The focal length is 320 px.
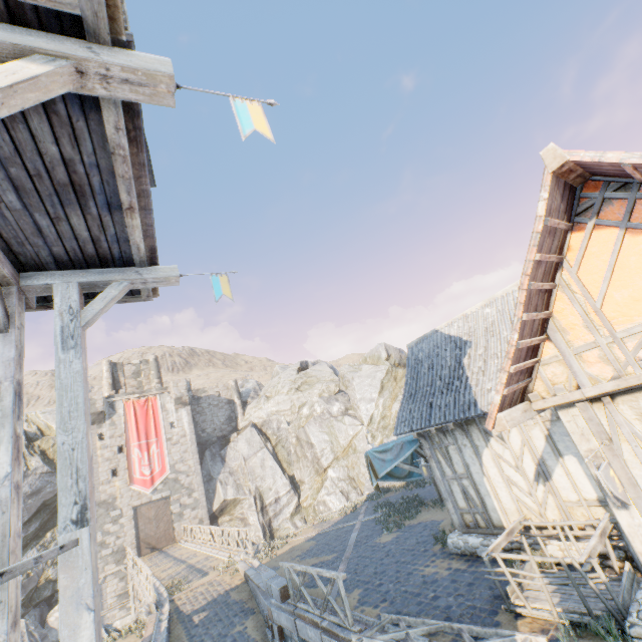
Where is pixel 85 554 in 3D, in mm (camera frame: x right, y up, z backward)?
(-2246, -2227, -3064)

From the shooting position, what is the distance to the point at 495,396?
4793mm

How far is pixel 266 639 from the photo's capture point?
1000 cm

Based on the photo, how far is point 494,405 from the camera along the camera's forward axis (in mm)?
4801

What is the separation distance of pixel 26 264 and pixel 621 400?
8.07 metres

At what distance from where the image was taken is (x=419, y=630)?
245 inches

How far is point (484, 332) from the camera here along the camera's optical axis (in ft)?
32.1

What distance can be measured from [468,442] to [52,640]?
33.0 metres

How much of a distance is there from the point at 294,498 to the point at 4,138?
114ft

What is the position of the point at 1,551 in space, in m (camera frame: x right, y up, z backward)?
(-2.87, -2.07, -2.88)

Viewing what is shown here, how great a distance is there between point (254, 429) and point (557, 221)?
36.9 meters

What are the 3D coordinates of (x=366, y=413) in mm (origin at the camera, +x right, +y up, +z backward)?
(4568, -9286, -32125)

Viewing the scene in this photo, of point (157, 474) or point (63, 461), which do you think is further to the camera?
point (157, 474)

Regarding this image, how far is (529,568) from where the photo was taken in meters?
6.70

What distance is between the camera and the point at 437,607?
6957mm

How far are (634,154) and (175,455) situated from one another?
120 feet

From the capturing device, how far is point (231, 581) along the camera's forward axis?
13.9 metres

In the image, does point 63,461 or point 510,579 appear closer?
point 63,461

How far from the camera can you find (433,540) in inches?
414

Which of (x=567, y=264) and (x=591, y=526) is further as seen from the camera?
(x=591, y=526)

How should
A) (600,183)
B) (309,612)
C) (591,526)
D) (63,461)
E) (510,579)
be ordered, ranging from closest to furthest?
(63,461), (600,183), (510,579), (591,526), (309,612)

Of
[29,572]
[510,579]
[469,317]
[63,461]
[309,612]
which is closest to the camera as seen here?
[63,461]

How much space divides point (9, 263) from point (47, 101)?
2.19m
